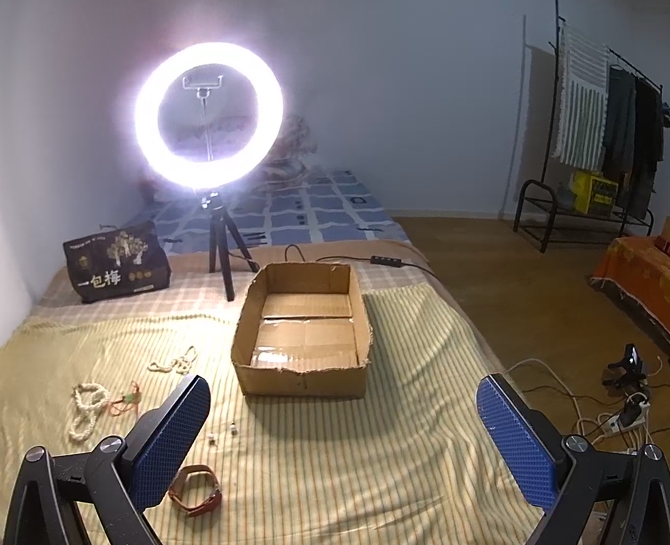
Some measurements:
how much farther the point at 460,103 is than the point at 159,205 (m) = 0.5
how much farther the point at 309,103 is than the point at 304,494 (m) = 1.3
how much farther the point at 377,133 is than the point at 307,45 (m) = 0.3
viewer distance to the point at 437,386 (m) = 0.4
Euclidean the point at 460,103–the point at 377,133 (m) = 0.6
Euclidean the point at 304,494–the point at 159,205 (m) = 1.3
